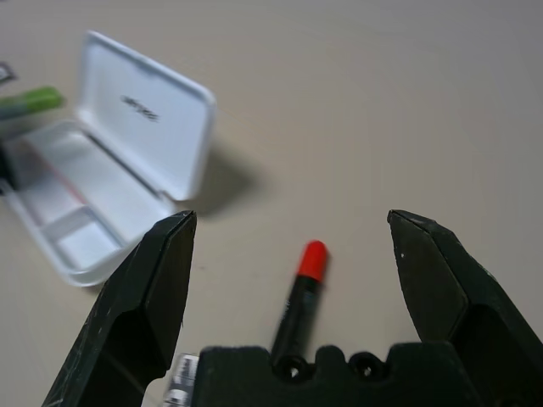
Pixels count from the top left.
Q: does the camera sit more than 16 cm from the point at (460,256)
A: no
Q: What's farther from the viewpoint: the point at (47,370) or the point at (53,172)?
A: It's the point at (53,172).
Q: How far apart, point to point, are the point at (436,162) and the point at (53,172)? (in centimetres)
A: Looks like 35.4 cm.
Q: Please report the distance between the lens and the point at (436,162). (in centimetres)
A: It's about 29.6 cm away.
